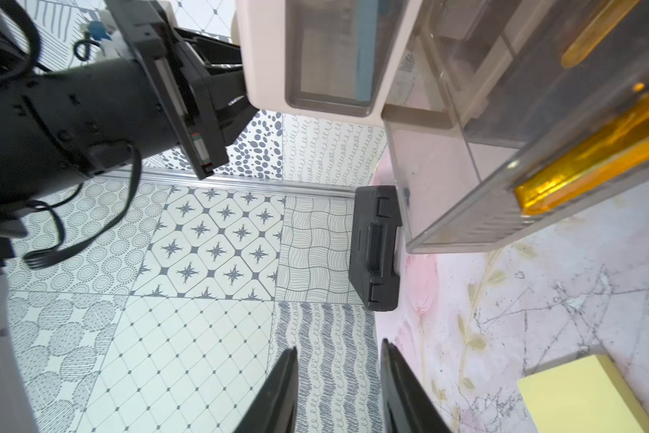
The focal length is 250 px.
### Seen from the camera, to align the gripper with the yellow sticky note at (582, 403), should I move the yellow sticky note right or left?
left

### Suppose a robot must pull the yellow sticky note, not push it, so it ends up further off-centre in the image. Which side of the yellow sticky note should the gripper hold, left or right?
right

